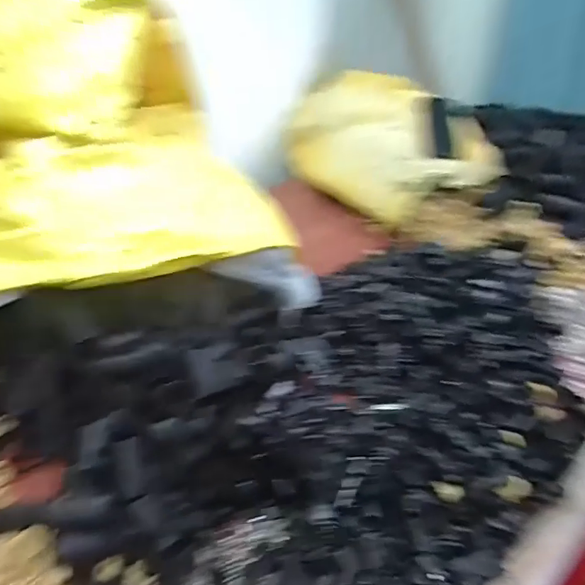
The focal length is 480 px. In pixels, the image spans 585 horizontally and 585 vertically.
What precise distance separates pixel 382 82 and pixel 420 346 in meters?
0.79

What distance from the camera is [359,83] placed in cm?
124.5

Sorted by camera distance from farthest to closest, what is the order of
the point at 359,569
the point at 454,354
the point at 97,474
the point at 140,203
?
the point at 140,203 > the point at 454,354 > the point at 97,474 > the point at 359,569

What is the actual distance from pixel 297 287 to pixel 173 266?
0.570ft

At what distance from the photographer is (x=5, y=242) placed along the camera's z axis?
2.041ft

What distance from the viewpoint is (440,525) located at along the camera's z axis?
44.7 cm

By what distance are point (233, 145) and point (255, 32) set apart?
0.26m

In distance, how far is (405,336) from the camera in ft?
2.25

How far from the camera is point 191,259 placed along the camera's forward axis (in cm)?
66.1

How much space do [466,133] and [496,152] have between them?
71 mm

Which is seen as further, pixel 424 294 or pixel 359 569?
pixel 424 294

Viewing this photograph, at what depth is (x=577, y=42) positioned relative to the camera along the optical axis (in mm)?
1557

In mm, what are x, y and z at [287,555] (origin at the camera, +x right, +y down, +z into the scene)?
(-5, 256, 421)

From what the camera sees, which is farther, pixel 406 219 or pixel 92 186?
pixel 406 219

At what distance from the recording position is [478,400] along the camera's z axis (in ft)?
1.93

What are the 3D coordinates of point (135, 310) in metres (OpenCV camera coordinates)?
(-0.210, 0.029, 0.637)

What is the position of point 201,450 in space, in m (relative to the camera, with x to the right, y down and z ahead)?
(-0.101, 0.175, 0.494)

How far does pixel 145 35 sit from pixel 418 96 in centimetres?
63.4

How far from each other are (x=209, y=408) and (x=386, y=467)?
0.648ft

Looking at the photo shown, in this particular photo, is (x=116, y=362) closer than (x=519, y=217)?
Yes

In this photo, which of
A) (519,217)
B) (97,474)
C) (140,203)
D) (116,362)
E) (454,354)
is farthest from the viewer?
(519,217)

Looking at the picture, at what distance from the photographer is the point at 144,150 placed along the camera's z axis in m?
0.76

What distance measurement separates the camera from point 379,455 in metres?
0.49
